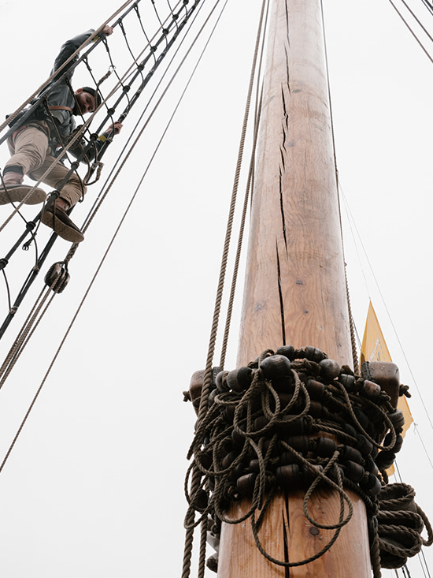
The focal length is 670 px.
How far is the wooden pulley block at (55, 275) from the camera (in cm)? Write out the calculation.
Edges: (57, 261), (57, 293)
Actual size ≈ 18.5 cm
Size in pixels = 293 - 261 = 32 px
Distance from the camera = focal length · actual size / size in pixels = 670 · 18.5 / 32 = 387.3 cm
